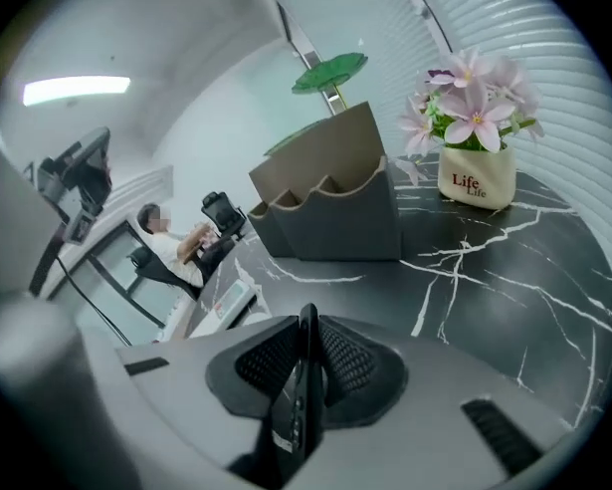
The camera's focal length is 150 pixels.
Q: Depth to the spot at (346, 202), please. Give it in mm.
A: About 150 millimeters.
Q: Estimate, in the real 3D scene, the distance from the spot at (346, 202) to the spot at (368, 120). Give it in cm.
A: About 9.6 centimeters.
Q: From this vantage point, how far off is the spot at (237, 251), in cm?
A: About 45.8 centimeters.
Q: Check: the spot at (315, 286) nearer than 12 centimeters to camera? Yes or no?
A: No.
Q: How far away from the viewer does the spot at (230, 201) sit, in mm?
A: About 2530 millimeters.
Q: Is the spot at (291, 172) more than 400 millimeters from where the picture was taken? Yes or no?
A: No.
